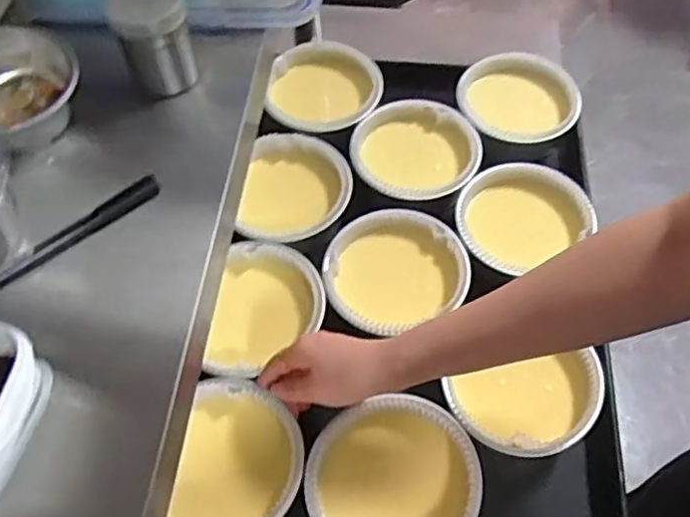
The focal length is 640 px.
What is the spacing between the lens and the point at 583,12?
6.557ft

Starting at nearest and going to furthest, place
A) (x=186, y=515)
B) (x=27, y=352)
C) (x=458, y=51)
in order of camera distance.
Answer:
(x=27, y=352) < (x=186, y=515) < (x=458, y=51)

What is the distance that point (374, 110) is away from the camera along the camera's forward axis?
71.0cm

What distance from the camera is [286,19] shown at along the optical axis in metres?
0.525

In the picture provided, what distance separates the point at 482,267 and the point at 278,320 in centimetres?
20.1

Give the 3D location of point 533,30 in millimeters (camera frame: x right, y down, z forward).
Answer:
(655, -787, 2180)

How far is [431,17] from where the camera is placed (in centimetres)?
209.6

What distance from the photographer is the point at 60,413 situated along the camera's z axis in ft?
1.301

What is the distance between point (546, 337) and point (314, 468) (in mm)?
215

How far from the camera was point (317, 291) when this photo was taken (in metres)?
0.596

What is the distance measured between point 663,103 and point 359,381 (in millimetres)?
1658

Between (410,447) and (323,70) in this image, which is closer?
(410,447)

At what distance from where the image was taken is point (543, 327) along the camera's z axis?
1.410 ft

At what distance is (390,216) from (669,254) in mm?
297

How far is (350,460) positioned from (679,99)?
1678mm

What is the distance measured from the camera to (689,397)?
1237 mm

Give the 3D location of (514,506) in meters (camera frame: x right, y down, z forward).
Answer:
(0.140, 0.206, 0.517)

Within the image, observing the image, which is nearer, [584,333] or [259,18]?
[584,333]

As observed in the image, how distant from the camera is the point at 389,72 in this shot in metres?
0.742

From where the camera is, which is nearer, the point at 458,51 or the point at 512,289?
the point at 512,289

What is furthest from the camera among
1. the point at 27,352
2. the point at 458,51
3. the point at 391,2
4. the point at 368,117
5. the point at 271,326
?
the point at 458,51

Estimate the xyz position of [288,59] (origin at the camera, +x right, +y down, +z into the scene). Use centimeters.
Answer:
(-6.3, -23.0, 75.4)

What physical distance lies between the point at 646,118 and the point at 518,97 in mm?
1197
